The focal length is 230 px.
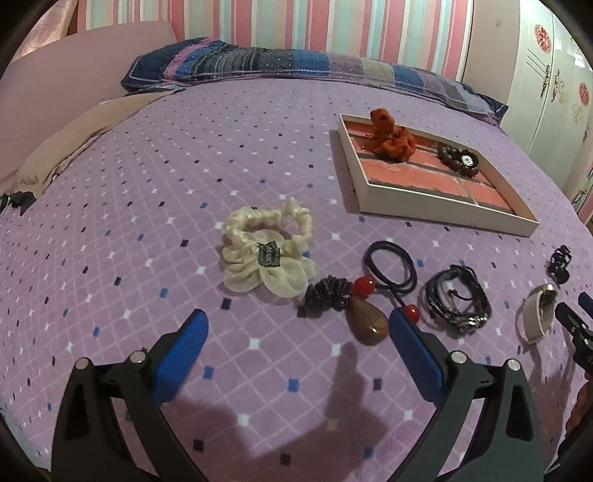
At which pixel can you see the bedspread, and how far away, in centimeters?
(111,230), 19.2 centimeters

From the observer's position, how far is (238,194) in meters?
0.24

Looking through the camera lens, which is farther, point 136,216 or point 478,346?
point 136,216

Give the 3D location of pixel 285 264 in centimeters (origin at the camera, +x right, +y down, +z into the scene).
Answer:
(-0.8, 1.5, 16.2)

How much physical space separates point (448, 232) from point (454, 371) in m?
0.20

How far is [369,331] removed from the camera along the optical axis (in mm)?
139

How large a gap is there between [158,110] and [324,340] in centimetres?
76.0

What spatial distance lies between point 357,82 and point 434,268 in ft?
3.33

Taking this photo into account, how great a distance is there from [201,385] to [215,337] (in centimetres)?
3.4

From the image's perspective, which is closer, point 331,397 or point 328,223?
point 331,397

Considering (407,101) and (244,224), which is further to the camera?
(407,101)

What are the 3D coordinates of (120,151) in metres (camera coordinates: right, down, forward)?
(-0.367, -0.190, 0.339)

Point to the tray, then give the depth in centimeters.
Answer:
(426, 200), 20.8 centimeters

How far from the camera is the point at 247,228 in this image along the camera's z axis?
185 millimetres

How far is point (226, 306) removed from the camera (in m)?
0.15

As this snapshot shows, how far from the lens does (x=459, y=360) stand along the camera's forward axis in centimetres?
6.0

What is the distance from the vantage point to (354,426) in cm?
10.2

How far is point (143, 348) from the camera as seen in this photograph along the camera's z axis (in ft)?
0.40

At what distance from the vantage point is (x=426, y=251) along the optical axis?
19.7cm
